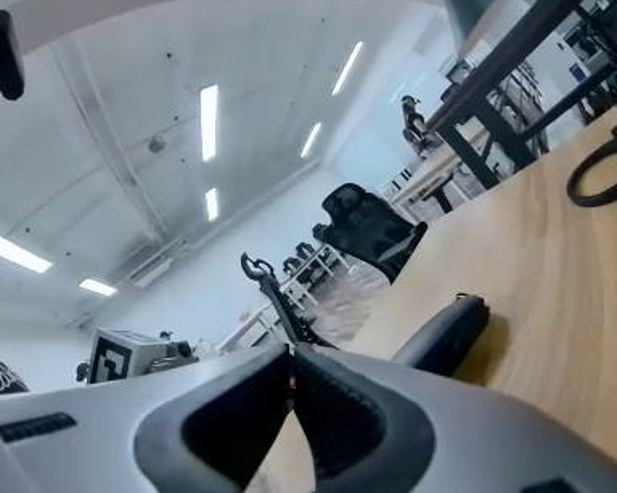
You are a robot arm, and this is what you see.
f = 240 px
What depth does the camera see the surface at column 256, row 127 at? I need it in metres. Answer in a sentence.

The z-distance from the camera to the surface at column 256, row 127 is 4.50 metres.

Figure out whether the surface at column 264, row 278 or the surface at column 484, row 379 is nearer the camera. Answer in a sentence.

In this photo, of the surface at column 484, row 379 and the surface at column 264, row 278, the one closer to the camera is the surface at column 484, row 379.

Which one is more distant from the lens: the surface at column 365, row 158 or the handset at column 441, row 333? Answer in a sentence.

Comparing the handset at column 441, row 333 and the surface at column 365, row 158, the more distant object is the surface at column 365, row 158.

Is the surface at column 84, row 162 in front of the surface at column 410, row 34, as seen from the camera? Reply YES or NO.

YES

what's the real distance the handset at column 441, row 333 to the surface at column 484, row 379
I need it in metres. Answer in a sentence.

A string stretched from the handset at column 441, row 333 to the surface at column 484, row 379 would measure 0.07 metres.

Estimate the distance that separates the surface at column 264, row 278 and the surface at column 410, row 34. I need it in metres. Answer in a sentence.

The distance of the surface at column 264, row 278 from the surface at column 410, row 34 is about 5.42 metres.

